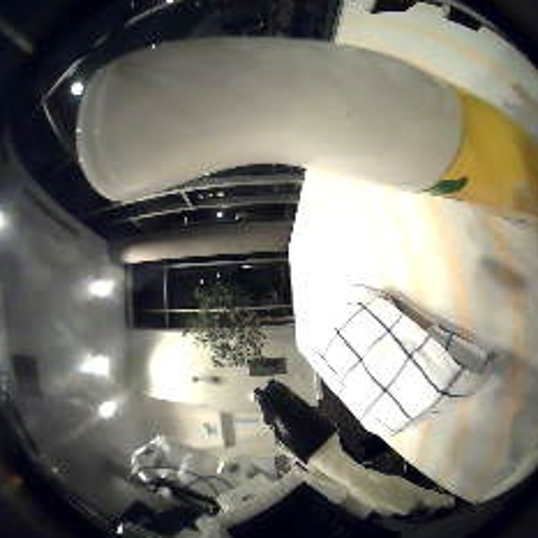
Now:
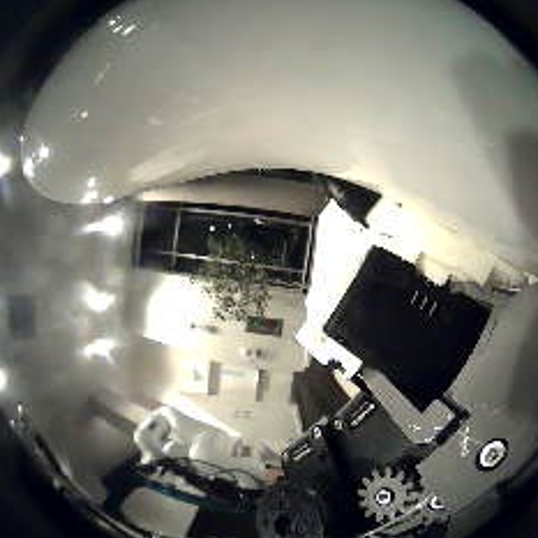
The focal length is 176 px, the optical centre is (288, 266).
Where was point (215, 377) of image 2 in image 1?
[229, 428]
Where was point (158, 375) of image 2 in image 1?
[171, 434]
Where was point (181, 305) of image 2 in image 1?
[180, 361]
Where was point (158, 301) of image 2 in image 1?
[157, 359]
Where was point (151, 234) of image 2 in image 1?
[141, 294]
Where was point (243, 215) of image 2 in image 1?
[229, 262]
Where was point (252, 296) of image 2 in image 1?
[247, 339]
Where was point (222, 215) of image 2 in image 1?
[208, 266]
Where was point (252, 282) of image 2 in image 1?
[245, 325]
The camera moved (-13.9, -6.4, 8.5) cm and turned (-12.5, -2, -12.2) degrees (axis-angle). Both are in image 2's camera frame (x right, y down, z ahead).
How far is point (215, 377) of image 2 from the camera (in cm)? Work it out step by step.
Same point in image 1: (229, 428)
Lens distortion: too large to triangulate
Depth by eye ≈ 302.1 cm
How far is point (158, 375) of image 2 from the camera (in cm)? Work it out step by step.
Same point in image 1: (171, 434)
Lens distortion: too large to triangulate
Depth by eye ≈ 281.5 cm
